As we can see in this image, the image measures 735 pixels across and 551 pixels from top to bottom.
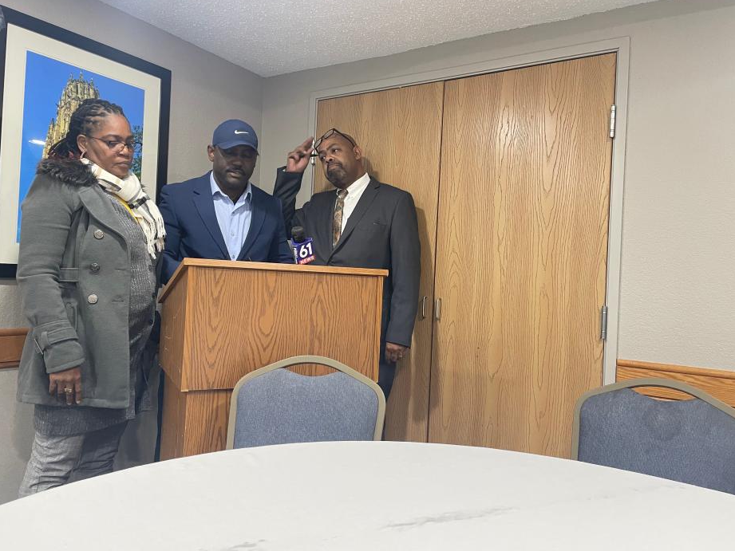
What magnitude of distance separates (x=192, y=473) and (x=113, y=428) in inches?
57.6

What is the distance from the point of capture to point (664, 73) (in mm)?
2503

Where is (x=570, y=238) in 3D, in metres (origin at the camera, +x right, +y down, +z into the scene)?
(0.95, -0.18, 2.69)

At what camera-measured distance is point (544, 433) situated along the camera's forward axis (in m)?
2.70

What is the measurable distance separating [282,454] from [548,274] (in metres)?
1.89

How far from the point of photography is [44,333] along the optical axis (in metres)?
1.92

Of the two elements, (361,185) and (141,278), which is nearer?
(141,278)

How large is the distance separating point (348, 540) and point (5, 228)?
2.23 meters

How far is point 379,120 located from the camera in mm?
3246

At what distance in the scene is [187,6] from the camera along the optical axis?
2.73m

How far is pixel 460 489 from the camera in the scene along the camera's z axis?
1033mm

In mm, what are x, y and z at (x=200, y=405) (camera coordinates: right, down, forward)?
(-492, 384, 1691)

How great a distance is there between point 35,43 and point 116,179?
0.80 metres

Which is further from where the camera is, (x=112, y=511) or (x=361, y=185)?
(x=361, y=185)

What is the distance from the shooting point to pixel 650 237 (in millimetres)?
2501

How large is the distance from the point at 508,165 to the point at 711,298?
1082 mm

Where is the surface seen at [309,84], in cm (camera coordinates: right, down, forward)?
(-36, -117, 351)

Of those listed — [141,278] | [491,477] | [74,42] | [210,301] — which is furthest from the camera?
[74,42]

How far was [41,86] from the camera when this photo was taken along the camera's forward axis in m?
2.47

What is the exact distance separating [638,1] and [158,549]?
110 inches

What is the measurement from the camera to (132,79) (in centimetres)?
285

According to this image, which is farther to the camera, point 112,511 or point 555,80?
point 555,80

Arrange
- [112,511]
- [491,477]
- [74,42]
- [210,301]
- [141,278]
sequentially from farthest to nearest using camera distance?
1. [74,42]
2. [141,278]
3. [210,301]
4. [491,477]
5. [112,511]
